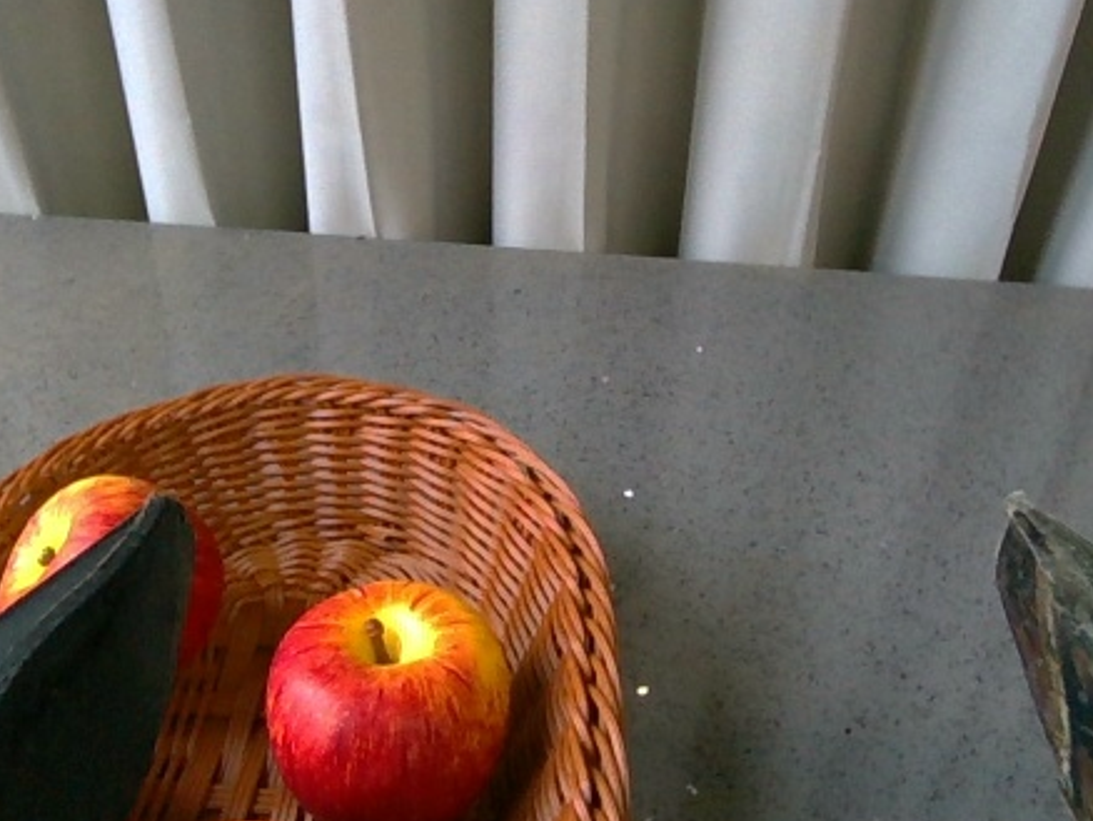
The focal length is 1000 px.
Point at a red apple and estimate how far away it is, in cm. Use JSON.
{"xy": [388, 677], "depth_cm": 28.0}
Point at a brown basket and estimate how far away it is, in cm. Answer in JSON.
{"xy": [333, 482], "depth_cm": 43.1}
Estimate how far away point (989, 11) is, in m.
0.583
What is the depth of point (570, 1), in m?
0.590
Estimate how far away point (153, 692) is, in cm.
9.1
